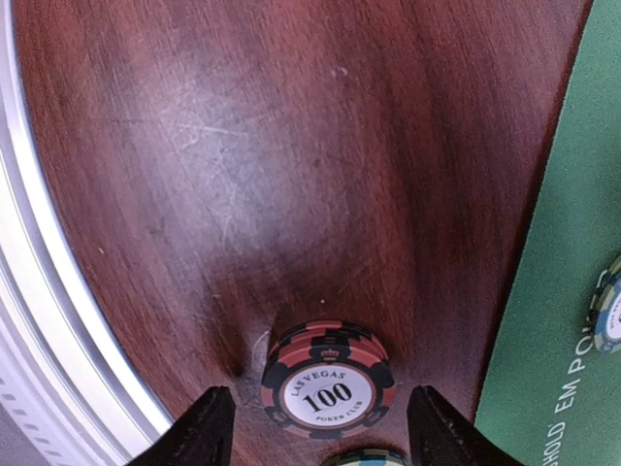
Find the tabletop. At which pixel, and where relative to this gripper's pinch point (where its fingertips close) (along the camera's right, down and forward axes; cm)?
(194, 146), offset (-3.4, -7.7, -0.9)

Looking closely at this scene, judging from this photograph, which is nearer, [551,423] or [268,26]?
[268,26]

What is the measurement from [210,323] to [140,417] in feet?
0.214

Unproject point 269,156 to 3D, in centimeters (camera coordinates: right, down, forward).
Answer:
(-1.2, -1.9, 8.3)

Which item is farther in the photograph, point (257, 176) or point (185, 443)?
point (257, 176)

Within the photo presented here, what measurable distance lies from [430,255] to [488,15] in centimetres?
7.3

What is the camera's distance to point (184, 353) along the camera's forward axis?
3.91 inches

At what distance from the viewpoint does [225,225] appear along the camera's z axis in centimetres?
8.8

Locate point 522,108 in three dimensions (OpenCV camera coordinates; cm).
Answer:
(6.0, -3.5, 7.8)

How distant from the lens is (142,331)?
98 mm

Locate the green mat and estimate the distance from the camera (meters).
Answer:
(563, 291), 0.090 meters

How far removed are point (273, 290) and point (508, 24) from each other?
0.105 m

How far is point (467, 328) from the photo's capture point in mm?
96

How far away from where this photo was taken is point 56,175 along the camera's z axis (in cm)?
8.4

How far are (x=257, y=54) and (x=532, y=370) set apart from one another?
14.1 centimetres

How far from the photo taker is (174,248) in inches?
3.54

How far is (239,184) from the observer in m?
0.085

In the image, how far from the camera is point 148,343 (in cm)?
9.9
